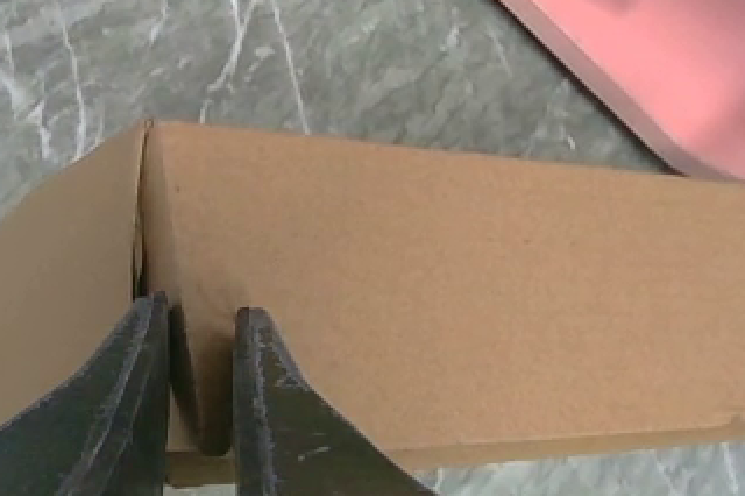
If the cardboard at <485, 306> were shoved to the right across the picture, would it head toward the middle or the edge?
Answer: The edge.
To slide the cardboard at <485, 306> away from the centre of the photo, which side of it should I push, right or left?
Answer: Left.
